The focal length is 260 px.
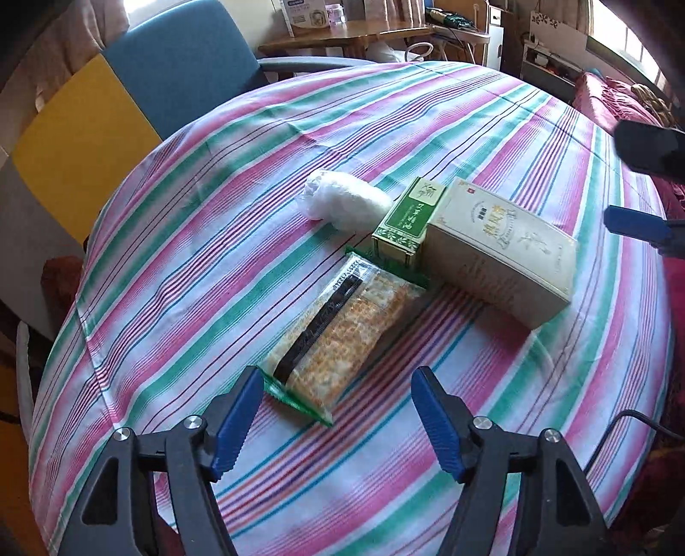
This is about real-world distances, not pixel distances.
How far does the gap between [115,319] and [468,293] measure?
0.329 metres

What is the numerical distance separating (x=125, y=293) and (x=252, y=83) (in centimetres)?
73.4

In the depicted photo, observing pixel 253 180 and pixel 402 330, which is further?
pixel 253 180

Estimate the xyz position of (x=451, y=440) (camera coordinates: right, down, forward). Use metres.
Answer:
(0.036, 0.044, 0.068)

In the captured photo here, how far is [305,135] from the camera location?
25.6 cm

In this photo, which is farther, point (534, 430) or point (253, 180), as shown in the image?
point (253, 180)

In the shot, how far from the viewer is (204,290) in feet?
0.659

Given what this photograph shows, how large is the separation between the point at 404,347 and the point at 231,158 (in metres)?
0.247

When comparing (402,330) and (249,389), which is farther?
(402,330)

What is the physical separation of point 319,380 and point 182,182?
24.6cm

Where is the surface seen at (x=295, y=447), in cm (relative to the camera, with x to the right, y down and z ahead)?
(-2.5, 9.1, 14.2)

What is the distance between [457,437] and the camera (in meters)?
0.066

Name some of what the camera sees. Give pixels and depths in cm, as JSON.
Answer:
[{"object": "green box", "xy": [407, 220], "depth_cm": 16.2}, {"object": "cracker packet", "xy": [338, 338], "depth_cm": 14.5}, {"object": "white wad", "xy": [343, 205], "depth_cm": 17.7}, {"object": "cream box", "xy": [501, 252], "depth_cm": 12.1}]

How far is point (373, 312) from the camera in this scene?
0.487 feet

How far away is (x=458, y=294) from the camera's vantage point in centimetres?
16.7

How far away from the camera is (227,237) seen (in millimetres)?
219

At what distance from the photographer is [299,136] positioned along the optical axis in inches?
10.06

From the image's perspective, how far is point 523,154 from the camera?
8.49 inches
